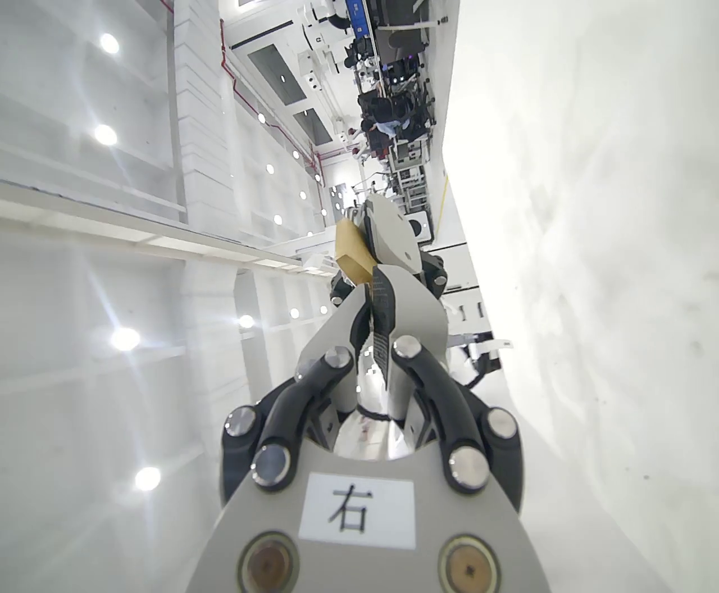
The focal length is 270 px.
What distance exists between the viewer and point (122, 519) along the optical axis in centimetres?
234.1

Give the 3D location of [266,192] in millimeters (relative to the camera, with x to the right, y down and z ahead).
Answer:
(-1693, -1702, 5098)

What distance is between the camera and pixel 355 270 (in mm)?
146

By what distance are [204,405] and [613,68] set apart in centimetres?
409.5

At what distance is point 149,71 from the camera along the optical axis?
357.0 centimetres

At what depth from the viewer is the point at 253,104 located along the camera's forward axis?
5.112 m

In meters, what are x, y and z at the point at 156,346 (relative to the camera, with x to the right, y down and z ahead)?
(-2.262, 0.723, 2.983)

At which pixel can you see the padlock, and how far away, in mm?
[351, 253], 146 mm

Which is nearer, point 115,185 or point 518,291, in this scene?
point 518,291

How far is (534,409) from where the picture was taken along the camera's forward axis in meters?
0.453

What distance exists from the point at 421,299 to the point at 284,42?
6.109m

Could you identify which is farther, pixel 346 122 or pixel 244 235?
pixel 346 122

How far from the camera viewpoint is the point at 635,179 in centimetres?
14.0

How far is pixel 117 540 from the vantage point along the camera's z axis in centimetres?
225.1

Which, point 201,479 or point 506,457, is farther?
point 201,479

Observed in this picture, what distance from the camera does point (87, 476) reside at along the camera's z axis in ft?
7.205

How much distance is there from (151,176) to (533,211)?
4630 mm

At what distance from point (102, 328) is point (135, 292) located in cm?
48.7
